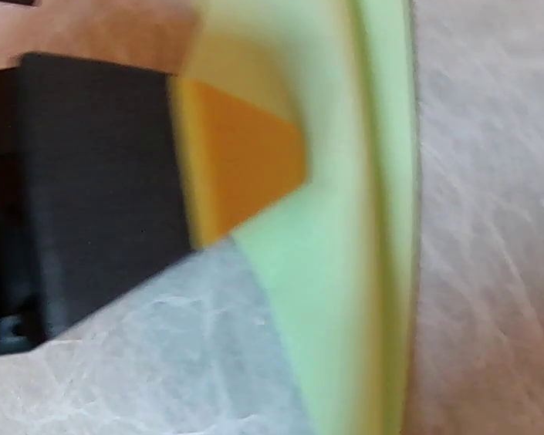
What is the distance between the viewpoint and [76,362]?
7.41 inches

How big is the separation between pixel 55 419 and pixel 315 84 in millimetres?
167

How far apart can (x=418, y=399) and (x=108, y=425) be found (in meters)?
0.12

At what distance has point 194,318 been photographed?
0.16 metres

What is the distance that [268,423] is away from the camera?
135 millimetres

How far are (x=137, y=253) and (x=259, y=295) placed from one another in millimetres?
51

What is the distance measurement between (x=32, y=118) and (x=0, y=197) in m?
0.02

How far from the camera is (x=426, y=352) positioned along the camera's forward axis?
0.11 meters

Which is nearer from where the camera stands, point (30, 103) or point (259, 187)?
point (30, 103)

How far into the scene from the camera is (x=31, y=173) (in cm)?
9.2

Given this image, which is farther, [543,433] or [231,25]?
[231,25]

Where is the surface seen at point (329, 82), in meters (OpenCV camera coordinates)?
(0.016, -0.036, 0.136)

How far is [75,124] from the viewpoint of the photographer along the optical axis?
96mm

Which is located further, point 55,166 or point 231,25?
point 231,25

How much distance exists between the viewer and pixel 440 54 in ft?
0.40

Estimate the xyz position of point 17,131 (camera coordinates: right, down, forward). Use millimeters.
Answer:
(-51, -18, 94)

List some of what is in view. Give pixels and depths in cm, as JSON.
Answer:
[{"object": "paper", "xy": [373, 190], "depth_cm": 12.6}]

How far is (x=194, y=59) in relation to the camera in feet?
0.57
